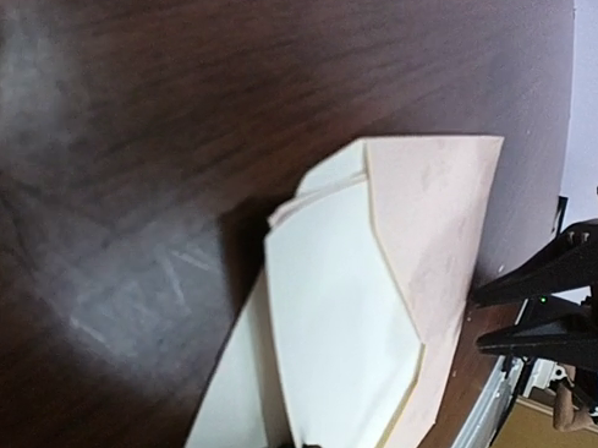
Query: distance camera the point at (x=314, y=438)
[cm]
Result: Approx. 9.7 centimetres
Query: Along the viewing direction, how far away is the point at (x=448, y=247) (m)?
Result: Approx. 0.140 metres
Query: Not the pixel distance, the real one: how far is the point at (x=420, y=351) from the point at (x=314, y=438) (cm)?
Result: Approx. 6.4 centimetres
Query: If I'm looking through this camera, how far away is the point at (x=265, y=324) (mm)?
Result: Approx. 72 millimetres
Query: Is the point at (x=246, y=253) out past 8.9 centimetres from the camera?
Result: No
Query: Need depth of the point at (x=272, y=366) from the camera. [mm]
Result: Approx. 77 millimetres
